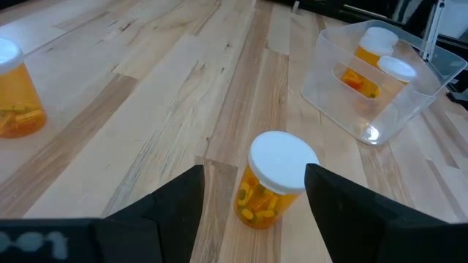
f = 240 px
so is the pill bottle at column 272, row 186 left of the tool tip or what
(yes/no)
No.
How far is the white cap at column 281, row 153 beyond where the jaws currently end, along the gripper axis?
1.8 inches.
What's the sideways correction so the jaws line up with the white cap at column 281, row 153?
Right: 0.8 inches.
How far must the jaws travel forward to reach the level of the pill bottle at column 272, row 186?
1.0 inches.
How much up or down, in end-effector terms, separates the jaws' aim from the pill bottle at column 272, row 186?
Down: 0.9 inches.
